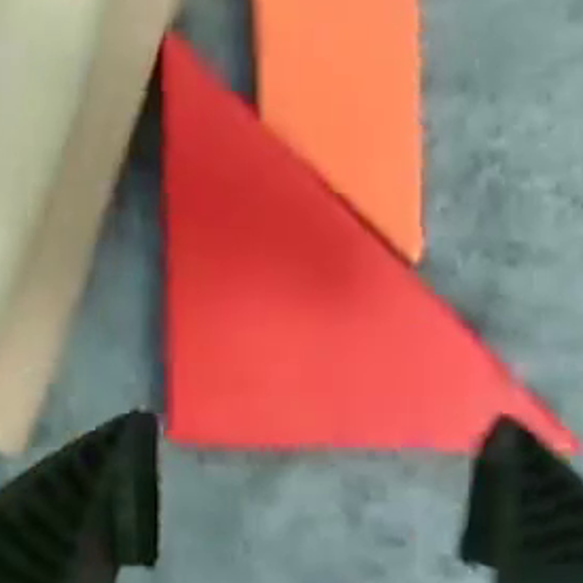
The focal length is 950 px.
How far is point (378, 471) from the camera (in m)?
0.17
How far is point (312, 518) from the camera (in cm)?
17.0
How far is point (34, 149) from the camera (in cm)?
16.1
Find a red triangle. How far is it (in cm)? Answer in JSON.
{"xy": [308, 340], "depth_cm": 15.7}
